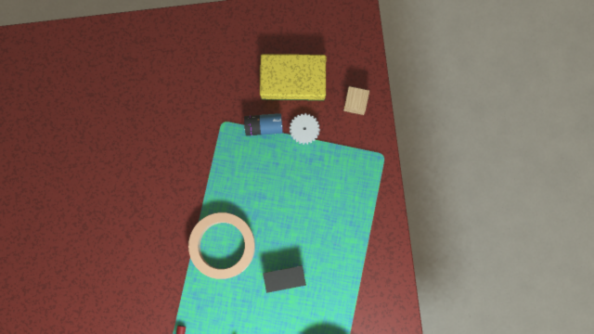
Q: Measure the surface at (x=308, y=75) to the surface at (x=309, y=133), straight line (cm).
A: 9
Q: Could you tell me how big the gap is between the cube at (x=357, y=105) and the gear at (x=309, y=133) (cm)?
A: 5
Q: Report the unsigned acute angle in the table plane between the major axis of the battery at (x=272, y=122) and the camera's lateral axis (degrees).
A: 4
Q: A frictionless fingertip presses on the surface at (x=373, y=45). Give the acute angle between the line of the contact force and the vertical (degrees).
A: 0
